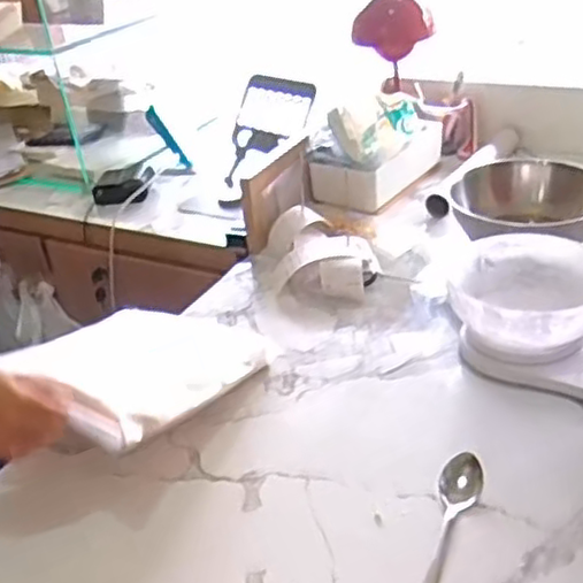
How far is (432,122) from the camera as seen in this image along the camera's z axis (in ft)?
4.226

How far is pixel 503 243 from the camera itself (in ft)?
2.984

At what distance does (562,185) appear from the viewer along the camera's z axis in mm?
1056

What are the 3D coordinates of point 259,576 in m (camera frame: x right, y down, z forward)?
(-0.028, 0.243, 0.643)

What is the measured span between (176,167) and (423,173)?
1.477 ft

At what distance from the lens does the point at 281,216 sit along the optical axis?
3.665ft

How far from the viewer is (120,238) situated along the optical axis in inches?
49.68

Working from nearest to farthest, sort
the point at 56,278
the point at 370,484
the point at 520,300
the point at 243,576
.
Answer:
the point at 243,576 → the point at 370,484 → the point at 520,300 → the point at 56,278

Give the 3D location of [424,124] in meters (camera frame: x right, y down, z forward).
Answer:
(0.220, -0.275, 1.266)

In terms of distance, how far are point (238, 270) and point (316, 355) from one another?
9.90 inches

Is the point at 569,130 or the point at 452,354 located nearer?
the point at 452,354

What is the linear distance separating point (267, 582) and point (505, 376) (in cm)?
35.9

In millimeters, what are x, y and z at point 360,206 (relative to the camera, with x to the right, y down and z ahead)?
(107, -132, 1189)

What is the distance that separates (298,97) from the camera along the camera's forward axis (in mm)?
1301

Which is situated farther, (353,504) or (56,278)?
(56,278)

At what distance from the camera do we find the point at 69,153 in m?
1.499

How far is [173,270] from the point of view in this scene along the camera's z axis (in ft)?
4.199

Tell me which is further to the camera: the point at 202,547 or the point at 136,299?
the point at 136,299

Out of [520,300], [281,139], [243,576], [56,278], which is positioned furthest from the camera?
[56,278]

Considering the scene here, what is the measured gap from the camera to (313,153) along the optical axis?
1.189m

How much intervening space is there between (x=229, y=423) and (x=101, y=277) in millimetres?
589

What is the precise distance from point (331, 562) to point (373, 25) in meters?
0.966

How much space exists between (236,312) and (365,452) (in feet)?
1.040
